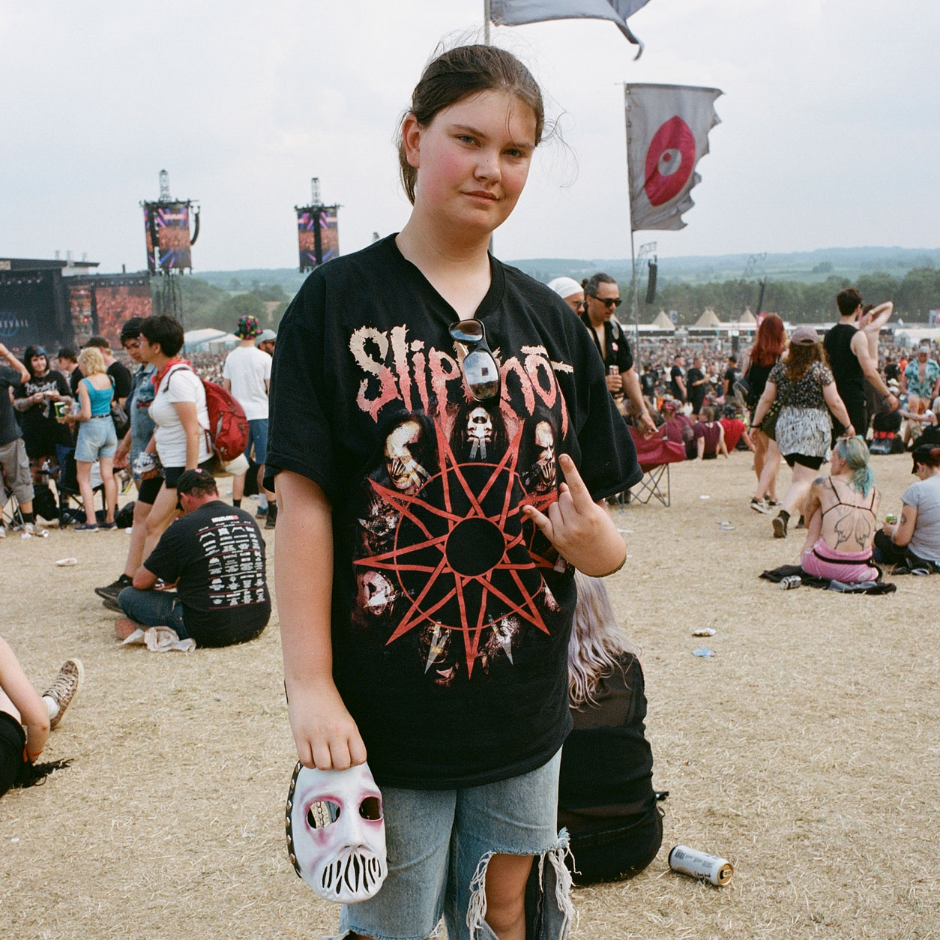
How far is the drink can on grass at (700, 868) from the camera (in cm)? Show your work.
Edges: (669, 854), (733, 876)
True size ~ 20.7 cm
Size in the image = sqrt((733 - 669)**2 + (876 - 854)**2) = 68 px
Focal length ~ 1090 px
Depth = focal length * true size / size in the image = 1090 * 20.7 / 68 = 331.8 cm
